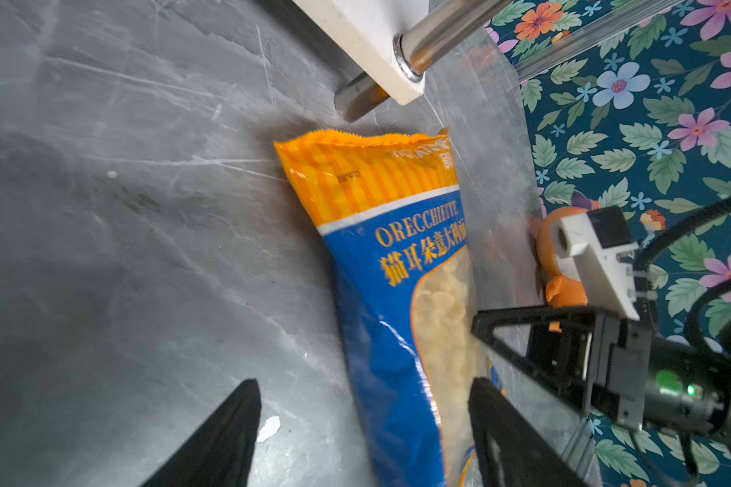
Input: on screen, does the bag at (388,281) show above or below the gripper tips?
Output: above
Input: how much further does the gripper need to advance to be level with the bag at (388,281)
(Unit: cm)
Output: 8.6
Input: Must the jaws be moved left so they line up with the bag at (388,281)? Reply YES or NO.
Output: NO
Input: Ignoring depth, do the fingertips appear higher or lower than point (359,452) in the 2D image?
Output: higher
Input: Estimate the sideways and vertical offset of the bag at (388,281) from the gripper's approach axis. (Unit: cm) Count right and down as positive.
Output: 1.4, 2.0
